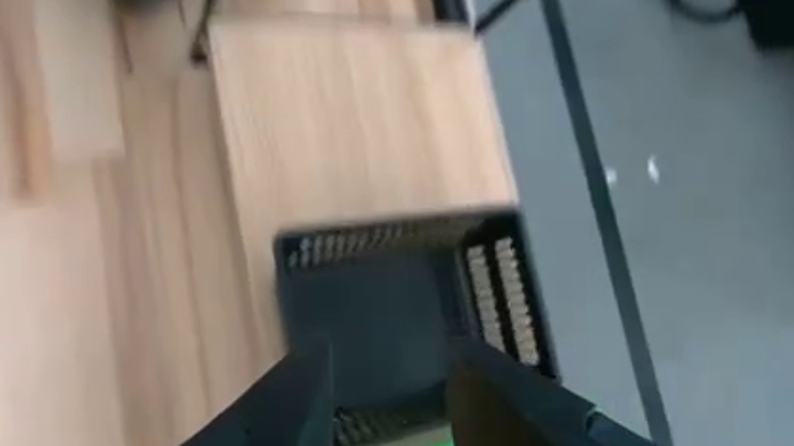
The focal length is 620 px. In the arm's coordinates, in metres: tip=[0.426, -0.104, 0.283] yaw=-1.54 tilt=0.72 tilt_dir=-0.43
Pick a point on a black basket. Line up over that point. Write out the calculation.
Black basket: at (389, 302)
Spot straight below the gripper: (181, 405)
Gap right in the image ~ 0.117 m
Gap up in the image ~ 0.062 m
Image right, in the arm's axes = (cos(yaw), sin(yaw)) = (cos(-1.54), sin(-1.54)) = (0.031, -1.000)
Image up, in the arm's axes = (-sin(yaw), cos(yaw)) = (1.000, 0.031)
Move = gap right * image right + gap up * image up = 0.117 * (0.031, -1.000) + 0.062 * (1.000, 0.031) = (0.066, -0.115) m
Goal = tip + move = (0.426, -0.104) + (0.066, -0.115) = (0.492, -0.219) m
Distance to move = sqrt(0.066**2 + (-0.115)**2) = 0.133 m
Lined up before the move (within 0.02 m)? 0.133 >= 0.02, so no
